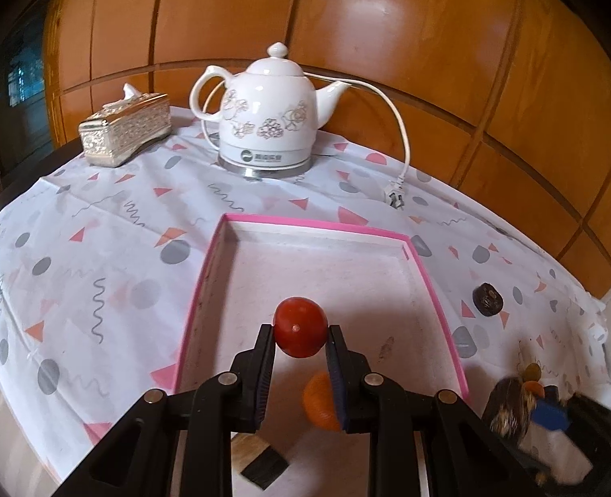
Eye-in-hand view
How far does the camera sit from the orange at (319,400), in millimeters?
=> 111 mm
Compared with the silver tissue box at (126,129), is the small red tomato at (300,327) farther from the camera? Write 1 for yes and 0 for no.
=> 0
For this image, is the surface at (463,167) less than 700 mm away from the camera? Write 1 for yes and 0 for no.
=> 1
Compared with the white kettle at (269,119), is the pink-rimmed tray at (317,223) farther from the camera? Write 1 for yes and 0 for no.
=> 0
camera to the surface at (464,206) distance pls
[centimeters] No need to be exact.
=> 40 cm
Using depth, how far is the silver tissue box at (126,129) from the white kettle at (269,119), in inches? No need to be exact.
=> 10 in
